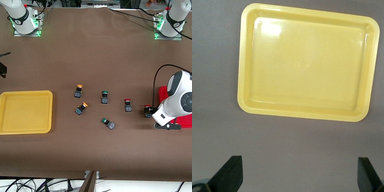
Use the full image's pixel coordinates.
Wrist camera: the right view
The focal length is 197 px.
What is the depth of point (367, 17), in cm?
47.4
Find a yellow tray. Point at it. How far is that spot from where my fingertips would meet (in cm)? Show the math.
Where the fingertips would meet: at (302, 161), depth: about 16.4 cm
Yellow tray: at (309, 60), depth: about 50.8 cm
Forward = object depth - fingertip depth = 50.8 - 16.4 = 34.4 cm
Right of the fingertips: about -0.4 cm
Down from the fingertips: about -13.4 cm
Total distance = sqrt(forward^2 + right^2 + down^2) = sqrt(34.4^2 + (-0.4)^2 + (-13.4)^2) = 36.9 cm
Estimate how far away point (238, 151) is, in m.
0.536
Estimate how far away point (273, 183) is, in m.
0.556
